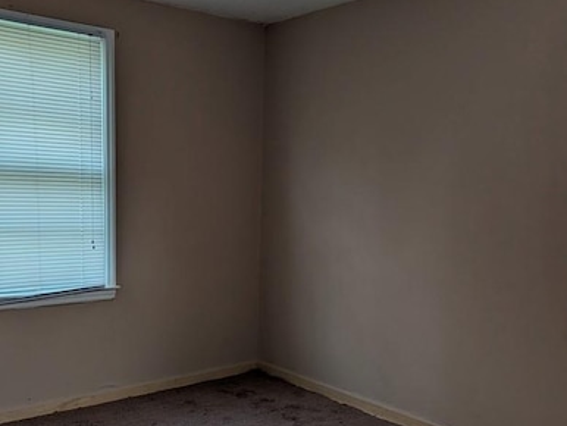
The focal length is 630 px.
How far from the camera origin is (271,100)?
14.8ft

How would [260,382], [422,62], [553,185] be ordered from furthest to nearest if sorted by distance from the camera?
[260,382]
[422,62]
[553,185]

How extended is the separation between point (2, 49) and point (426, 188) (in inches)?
94.7

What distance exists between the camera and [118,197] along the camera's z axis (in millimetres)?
3834

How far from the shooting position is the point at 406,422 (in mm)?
3603

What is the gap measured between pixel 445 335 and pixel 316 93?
1735mm

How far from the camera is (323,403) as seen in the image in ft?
13.0

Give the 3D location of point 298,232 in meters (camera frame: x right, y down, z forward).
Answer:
(0.10, 0.14, 4.32)

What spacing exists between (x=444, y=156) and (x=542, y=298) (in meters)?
0.89

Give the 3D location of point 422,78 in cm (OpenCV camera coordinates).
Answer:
(75, -72, 357)

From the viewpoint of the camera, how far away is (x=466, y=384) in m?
3.34

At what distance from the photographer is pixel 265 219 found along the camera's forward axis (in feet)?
15.0

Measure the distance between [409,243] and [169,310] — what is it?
1.61 metres

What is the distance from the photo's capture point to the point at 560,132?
9.87 feet

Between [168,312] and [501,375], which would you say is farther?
[168,312]

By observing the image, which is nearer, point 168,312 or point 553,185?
point 553,185

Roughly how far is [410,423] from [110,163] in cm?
231

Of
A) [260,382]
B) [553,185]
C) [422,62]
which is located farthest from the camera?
[260,382]

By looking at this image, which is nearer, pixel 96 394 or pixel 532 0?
pixel 532 0

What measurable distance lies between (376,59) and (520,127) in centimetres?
100

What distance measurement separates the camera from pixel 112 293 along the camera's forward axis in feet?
12.5

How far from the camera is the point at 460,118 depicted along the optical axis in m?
3.39

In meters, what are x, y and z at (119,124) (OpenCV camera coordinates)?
(-1.00, -0.54, 3.83)
